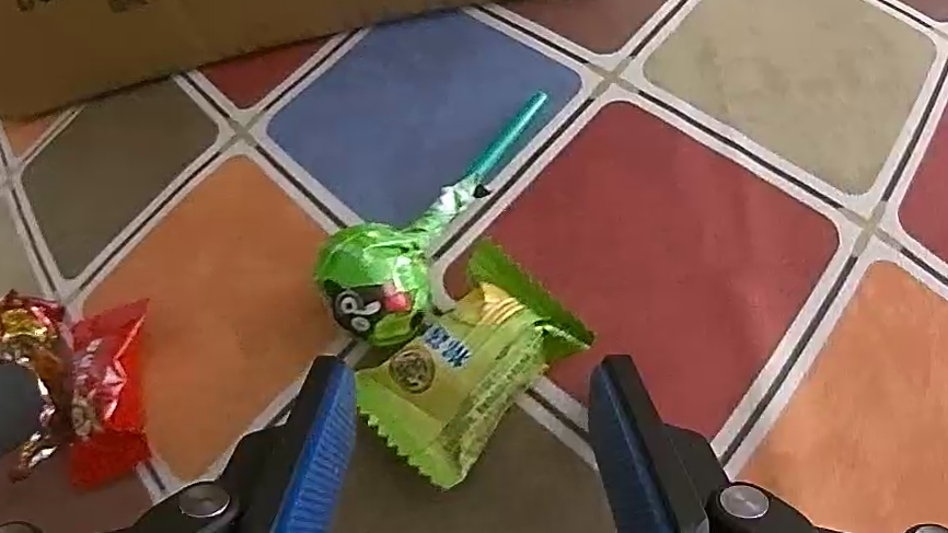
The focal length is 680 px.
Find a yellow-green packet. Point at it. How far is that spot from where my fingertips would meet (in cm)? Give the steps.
Where the fingertips would meet: at (477, 377), depth ~ 12.9 cm
Yellow-green packet: at (440, 397), depth ~ 12.1 cm
Ahead = object depth - fingertip depth = 12.1 - 12.9 = -0.8 cm
Right of the fingertips ~ -0.7 cm
Down from the fingertips ~ 0.2 cm
Total distance = sqrt(ahead**2 + right**2 + down**2) = sqrt((-0.8)**2 + (-0.7)**2 + 0.2**2) = 1.1 cm
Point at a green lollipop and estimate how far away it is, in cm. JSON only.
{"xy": [373, 269], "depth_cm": 12.7}
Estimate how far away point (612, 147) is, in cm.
16.0
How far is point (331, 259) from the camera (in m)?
0.13
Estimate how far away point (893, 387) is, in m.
0.11
